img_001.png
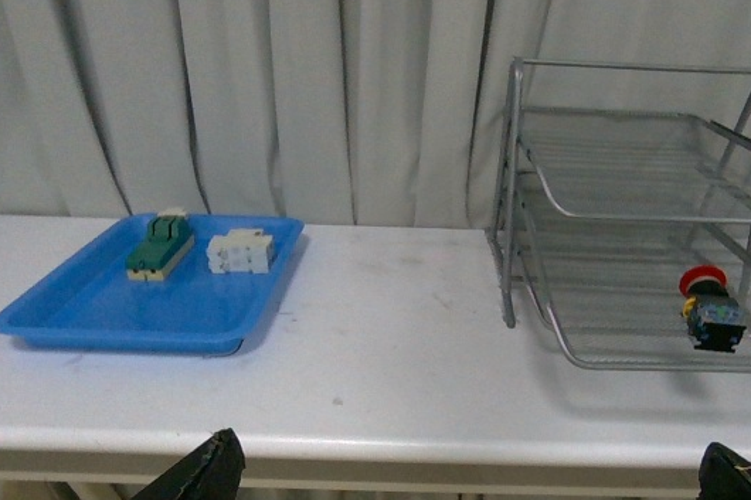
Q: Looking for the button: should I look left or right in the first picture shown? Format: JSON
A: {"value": "right"}
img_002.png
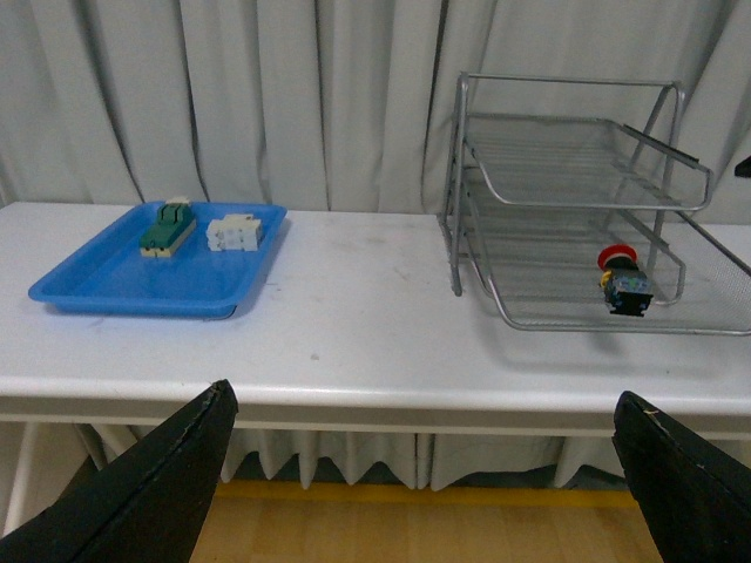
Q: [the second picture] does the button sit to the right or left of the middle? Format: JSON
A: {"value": "right"}
